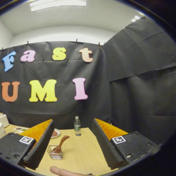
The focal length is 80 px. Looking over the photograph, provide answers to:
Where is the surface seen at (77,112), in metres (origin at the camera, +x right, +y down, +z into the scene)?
(-0.124, 0.354, 0.925)

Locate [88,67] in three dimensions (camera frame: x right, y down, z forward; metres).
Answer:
(0.012, -0.322, 1.078)

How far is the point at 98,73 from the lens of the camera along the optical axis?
3.641ft

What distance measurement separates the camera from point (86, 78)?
1030mm

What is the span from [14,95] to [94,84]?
3.515 ft

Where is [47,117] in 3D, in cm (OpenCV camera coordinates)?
(-48.3, 40.9, 79.7)

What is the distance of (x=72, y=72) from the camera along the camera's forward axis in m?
1.002

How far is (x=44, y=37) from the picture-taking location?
40.59 inches

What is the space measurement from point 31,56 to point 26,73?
1.003 ft

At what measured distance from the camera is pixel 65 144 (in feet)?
1.487

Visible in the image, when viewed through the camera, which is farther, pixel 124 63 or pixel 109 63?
pixel 109 63

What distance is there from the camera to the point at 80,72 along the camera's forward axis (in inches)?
41.02

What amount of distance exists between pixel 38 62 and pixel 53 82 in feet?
1.356

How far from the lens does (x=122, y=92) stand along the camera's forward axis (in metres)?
0.906

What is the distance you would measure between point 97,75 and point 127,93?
1.674 ft

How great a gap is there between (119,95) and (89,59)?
0.723m

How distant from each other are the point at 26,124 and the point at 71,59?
1226 mm

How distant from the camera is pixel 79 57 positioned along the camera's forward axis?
1087mm

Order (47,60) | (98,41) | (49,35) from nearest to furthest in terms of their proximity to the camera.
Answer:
(47,60), (49,35), (98,41)

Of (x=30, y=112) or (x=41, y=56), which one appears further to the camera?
(x=41, y=56)

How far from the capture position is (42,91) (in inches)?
33.21

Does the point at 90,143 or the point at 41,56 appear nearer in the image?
the point at 90,143

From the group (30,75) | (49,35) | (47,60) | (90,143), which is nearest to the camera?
(90,143)
